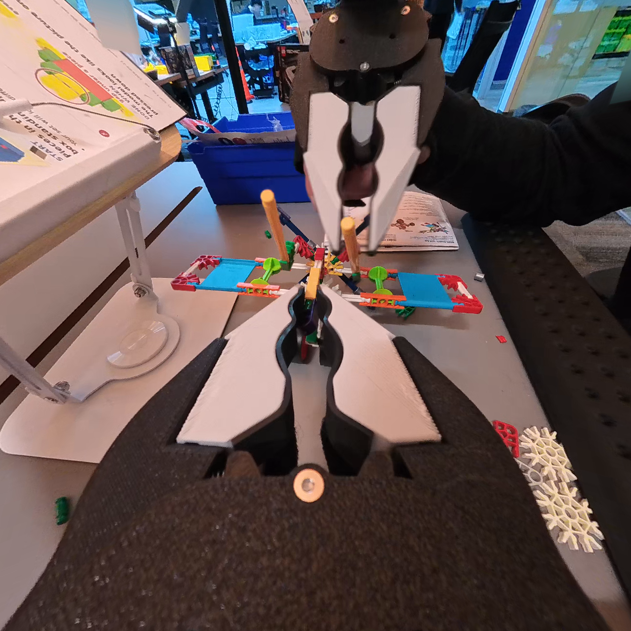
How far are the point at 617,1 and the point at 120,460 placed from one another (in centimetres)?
514.7

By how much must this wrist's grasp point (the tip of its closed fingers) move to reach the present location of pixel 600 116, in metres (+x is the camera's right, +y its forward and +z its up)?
(0.309, 0.136, 0.201)

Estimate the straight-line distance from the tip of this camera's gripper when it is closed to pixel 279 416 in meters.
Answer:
0.093

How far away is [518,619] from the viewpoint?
0.037 meters

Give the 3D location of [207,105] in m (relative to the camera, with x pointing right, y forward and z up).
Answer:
(-1.266, 3.095, 2.457)

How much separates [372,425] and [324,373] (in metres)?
0.197

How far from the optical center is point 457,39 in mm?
4267

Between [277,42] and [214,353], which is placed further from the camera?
[277,42]

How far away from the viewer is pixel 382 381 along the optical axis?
78 mm

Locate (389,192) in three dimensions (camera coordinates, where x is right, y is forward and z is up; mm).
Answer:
(42, 151, 70)

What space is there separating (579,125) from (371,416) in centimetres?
44.2

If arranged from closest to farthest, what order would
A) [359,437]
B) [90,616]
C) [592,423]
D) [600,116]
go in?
[90,616] → [359,437] → [592,423] → [600,116]

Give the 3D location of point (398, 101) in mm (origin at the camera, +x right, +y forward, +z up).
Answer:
(50, 157, 127)

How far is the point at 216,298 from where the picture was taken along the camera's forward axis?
33.6 centimetres

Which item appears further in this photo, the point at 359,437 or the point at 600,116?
the point at 600,116

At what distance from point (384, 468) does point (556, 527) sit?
212mm

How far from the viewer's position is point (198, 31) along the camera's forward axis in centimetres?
403.3

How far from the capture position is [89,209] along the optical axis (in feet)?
0.598

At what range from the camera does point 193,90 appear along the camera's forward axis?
262.4 cm

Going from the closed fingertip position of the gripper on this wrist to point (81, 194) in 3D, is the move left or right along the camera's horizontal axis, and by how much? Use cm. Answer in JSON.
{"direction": "left", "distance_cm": 14.9}

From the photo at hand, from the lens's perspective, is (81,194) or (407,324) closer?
(81,194)

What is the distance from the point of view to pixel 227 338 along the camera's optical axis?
0.096 metres

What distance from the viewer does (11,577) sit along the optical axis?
0.572ft

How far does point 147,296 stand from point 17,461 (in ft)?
0.612

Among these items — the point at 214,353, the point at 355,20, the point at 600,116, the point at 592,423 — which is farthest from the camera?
the point at 600,116

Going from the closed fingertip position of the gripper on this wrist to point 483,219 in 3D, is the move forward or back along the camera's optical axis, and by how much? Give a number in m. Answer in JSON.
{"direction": "forward", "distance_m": 0.228}

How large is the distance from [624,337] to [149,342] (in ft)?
1.530
